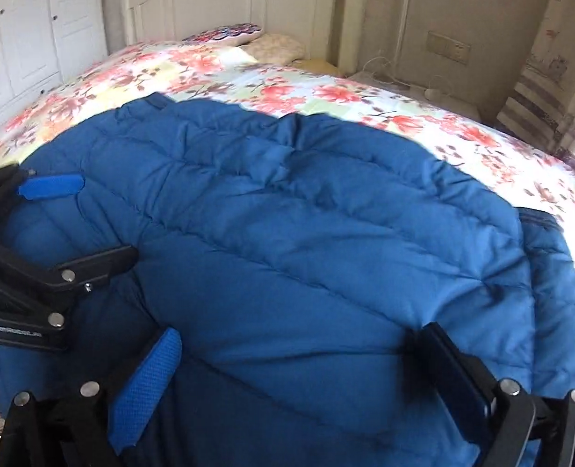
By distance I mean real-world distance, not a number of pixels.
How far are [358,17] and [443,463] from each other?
1.269 meters

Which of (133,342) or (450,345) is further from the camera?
(133,342)

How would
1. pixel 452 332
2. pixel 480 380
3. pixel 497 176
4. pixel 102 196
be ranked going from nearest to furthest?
pixel 480 380, pixel 452 332, pixel 102 196, pixel 497 176

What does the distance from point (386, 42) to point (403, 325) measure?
1204 mm

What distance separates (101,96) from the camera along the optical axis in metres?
0.374

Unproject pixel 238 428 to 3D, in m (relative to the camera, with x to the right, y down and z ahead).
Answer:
(-0.019, 0.071, 0.087)

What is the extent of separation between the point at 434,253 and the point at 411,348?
5.5 cm

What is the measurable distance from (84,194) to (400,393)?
0.788 ft

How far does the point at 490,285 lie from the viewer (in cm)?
12.6

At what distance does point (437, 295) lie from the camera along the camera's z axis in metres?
0.121

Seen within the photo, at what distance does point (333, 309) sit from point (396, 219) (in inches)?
2.43

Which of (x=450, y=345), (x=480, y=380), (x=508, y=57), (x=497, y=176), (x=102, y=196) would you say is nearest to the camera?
(x=480, y=380)

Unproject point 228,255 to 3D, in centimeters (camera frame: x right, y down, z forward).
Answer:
(-2.9, 1.0, 14.1)

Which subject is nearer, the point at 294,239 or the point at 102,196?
the point at 294,239

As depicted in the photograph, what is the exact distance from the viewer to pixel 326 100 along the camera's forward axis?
389 mm

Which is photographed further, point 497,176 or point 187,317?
point 497,176

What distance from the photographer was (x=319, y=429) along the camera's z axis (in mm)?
87

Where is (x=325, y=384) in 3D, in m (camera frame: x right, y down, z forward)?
(0.014, 0.057, 0.099)

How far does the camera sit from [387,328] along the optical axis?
11.4 centimetres

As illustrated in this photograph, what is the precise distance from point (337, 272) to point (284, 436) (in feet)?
0.246

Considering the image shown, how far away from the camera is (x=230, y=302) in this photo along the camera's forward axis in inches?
4.84

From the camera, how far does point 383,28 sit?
896mm

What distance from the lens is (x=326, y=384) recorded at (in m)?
0.099
